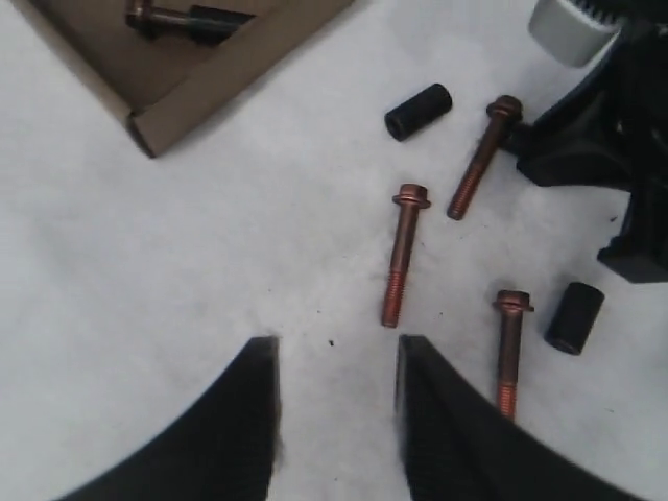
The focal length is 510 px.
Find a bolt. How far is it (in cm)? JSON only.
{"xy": [401, 256], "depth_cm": 28.1}
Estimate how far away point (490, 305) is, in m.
0.288
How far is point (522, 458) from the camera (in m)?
0.069
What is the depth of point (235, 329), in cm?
26.9
